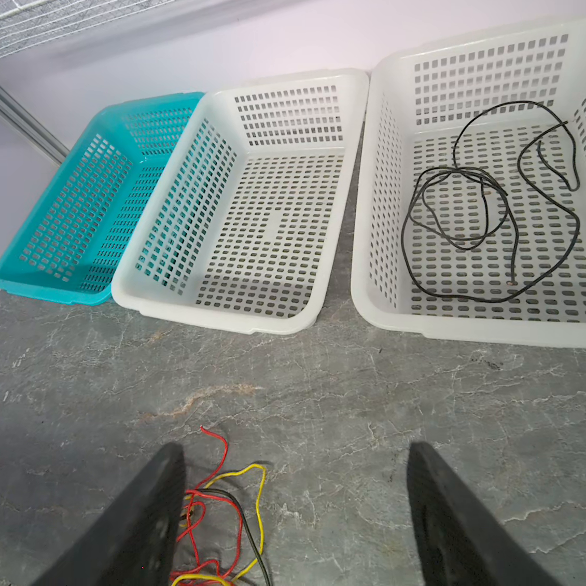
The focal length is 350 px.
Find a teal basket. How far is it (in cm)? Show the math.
Pixel: (59, 263)
Opposite edges: (44, 300), (136, 100)
Size in pixels = √((136 − 44)² + (300 − 100)²) = 220 px
Physical size ≈ 35.6 cm
Distance = focal length × physical size ÷ size in pixels = 350 × 35.6 ÷ 220 = 56.6 cm
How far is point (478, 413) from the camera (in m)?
0.330
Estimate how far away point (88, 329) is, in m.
0.547
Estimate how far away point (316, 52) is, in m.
0.526
